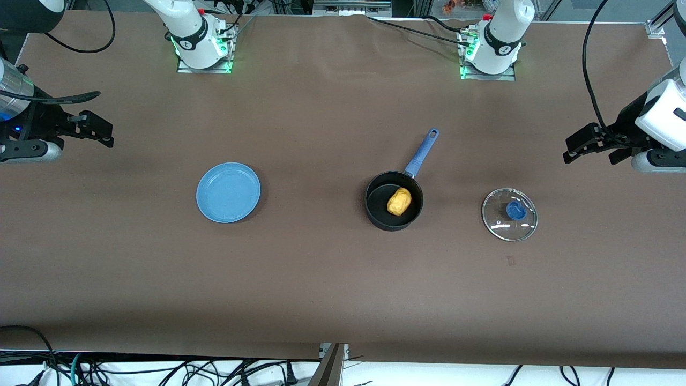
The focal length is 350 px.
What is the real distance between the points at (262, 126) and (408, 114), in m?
0.499
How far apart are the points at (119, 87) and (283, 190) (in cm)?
71.5
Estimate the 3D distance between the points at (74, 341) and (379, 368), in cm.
84.5
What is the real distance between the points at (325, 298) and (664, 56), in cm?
150.3
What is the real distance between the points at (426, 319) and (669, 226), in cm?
81.8
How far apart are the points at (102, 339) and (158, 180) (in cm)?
47.8
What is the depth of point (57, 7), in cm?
44.7
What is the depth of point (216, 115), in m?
1.196
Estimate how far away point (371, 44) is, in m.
1.268
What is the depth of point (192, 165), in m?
1.139
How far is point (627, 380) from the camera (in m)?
0.949
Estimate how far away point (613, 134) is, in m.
0.548
